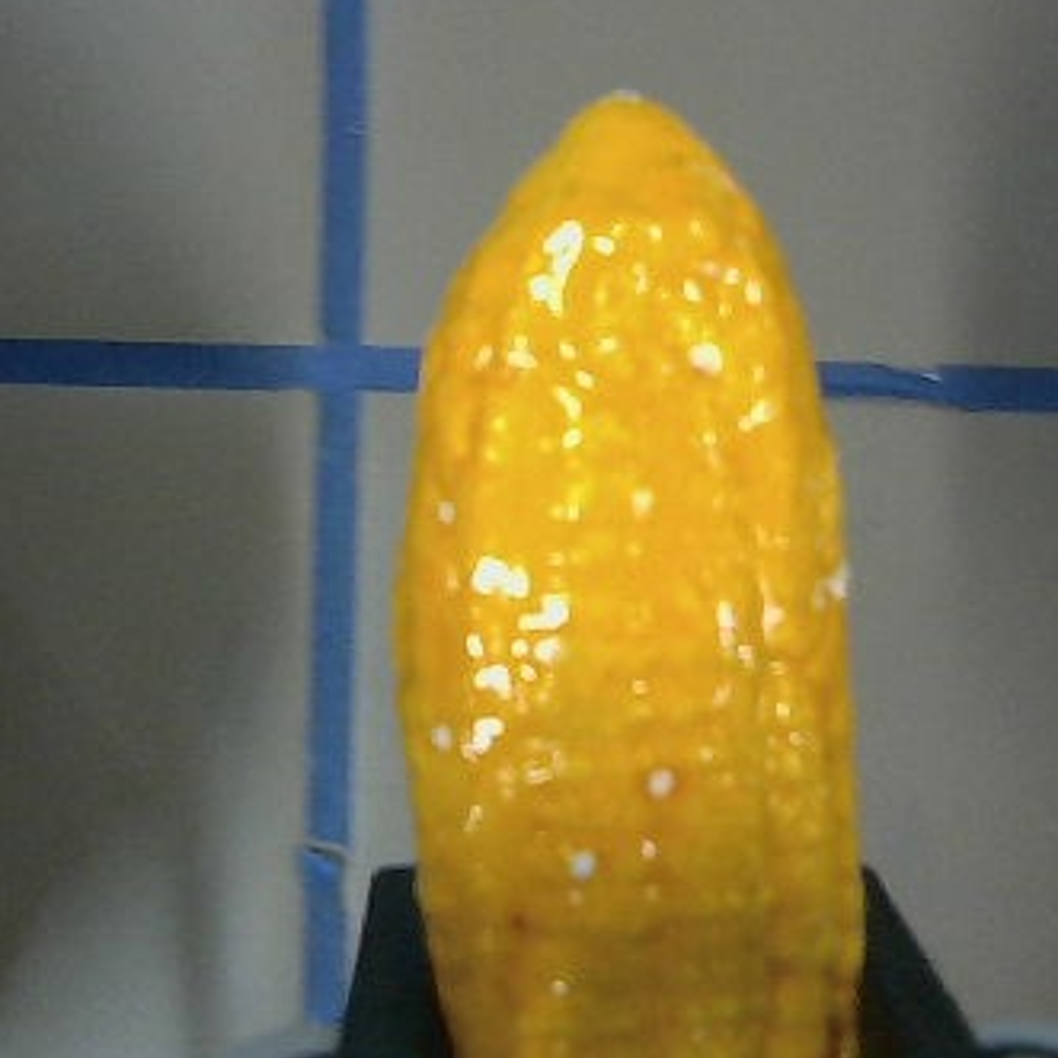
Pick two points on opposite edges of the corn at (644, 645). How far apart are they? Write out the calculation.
Real size: about 4.2 cm
Edge pixels: (397, 657), (844, 636)
Size in the image = sqrt((844 - 397)^2 + (657 - 636)^2) = 447 px
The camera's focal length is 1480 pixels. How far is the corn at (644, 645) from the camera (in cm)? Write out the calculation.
Depth = focal length * real size / size in the image = 1480 * 4.2 / 447 = 13.9 cm
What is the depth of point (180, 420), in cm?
32.4
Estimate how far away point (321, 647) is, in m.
0.323
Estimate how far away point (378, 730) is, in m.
0.323
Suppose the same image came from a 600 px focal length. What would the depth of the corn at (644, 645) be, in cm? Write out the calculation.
Depth = focal length * real size / size in the image = 600 * 4.2 / 447 = 5.6 cm
